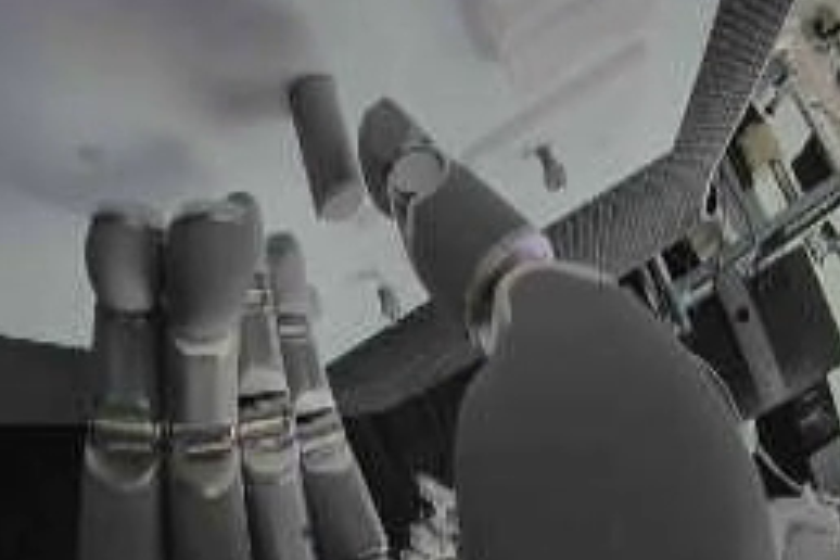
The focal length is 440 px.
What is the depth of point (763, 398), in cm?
98.0
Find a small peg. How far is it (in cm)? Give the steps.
Location: (327, 144)
Endpoints: (305, 75), (345, 219)
Apparent size = sqrt((345 - 305)^2 + (219 - 75)^2) = 149 px
True size: about 4.3 cm
Depth = focal length * true size / apparent size = 440 * 4.3 / 149 = 12.7 cm
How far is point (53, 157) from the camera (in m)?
0.110
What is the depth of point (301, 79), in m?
0.137
